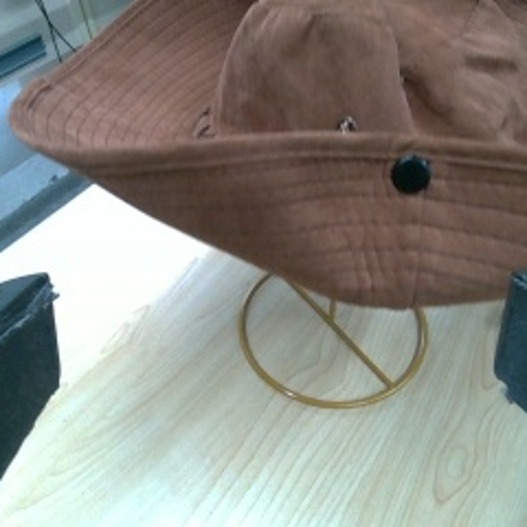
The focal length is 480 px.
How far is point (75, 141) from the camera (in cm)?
24.0
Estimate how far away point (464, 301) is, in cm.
16.3
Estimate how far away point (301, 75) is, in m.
0.176
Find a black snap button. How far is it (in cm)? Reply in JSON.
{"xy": [411, 172], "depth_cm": 16.1}
